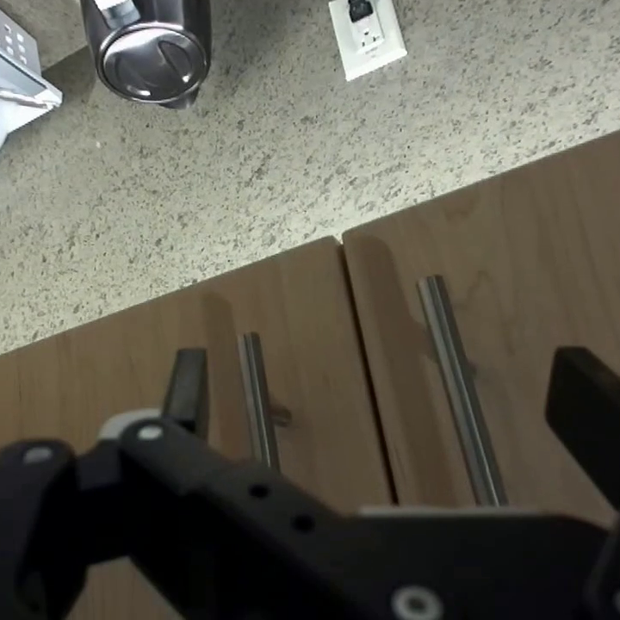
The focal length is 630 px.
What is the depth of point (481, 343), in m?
0.285
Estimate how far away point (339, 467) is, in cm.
30.0
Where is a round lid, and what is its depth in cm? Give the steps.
Location: (155, 58)
Endpoints: (102, 63), (207, 63)
Span in the image = 207 − 102 = 105 px
True span ≈ 10.9 cm
Distance from the camera = focal length × true span ÷ span in the image = 630 × 10.9 ÷ 105 = 65.4 cm
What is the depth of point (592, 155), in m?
0.283
